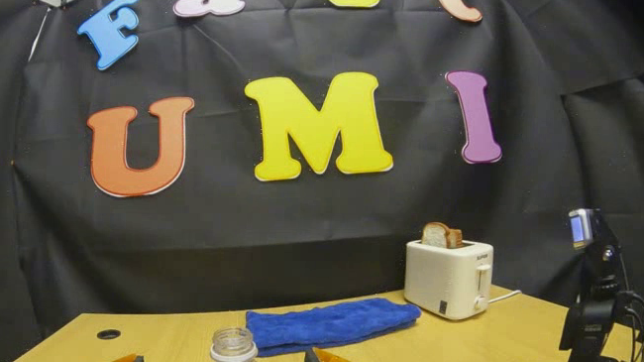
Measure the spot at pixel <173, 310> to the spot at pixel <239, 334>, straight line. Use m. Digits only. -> 0.612
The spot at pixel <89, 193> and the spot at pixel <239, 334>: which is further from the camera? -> spot at pixel <89, 193>
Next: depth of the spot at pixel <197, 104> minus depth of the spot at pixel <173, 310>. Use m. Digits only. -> 0.095
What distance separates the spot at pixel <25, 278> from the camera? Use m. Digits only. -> 0.512
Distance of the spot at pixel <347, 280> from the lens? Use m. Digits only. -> 0.718
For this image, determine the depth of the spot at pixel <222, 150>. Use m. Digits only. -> 0.700
